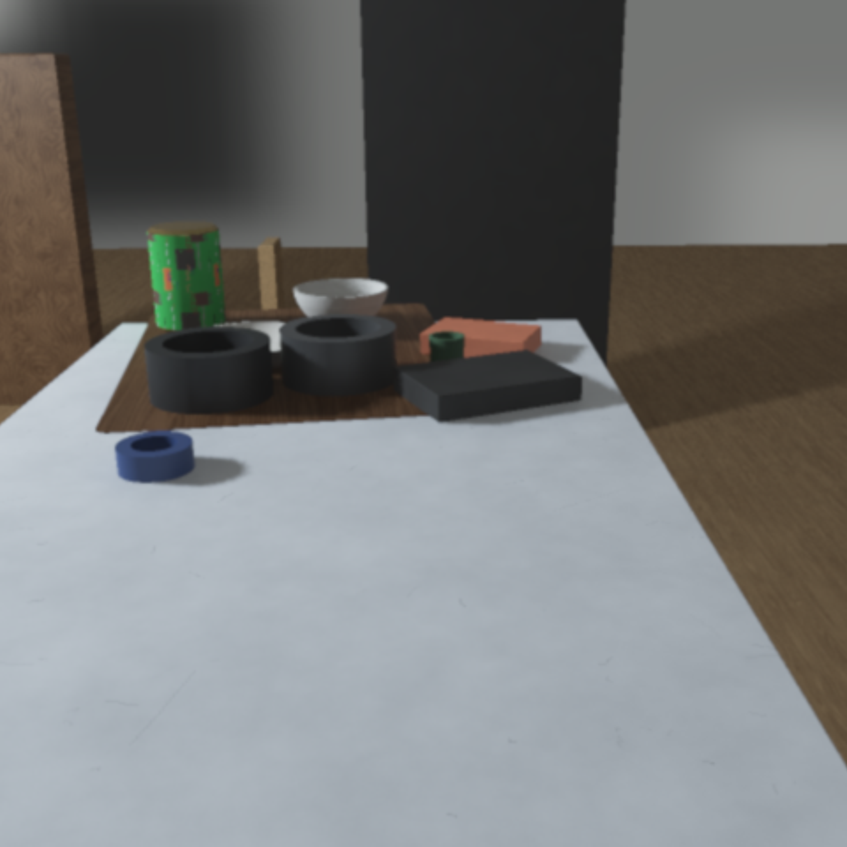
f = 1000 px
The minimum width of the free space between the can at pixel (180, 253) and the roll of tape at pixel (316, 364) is 18 cm.
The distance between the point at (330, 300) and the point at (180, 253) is 17 cm.
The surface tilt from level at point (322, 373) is 90 degrees.
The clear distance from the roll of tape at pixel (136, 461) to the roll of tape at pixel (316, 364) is 16 cm.
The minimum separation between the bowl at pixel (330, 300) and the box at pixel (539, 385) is 18 cm.
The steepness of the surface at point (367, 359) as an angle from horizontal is 90 degrees.
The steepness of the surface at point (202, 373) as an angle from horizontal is 90 degrees.
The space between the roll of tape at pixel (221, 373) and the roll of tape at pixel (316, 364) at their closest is 1 cm.
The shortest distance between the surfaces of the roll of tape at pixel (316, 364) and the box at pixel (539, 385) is 1 cm.
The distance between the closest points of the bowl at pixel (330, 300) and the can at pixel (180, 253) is 8 cm.
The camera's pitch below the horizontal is 19 degrees.
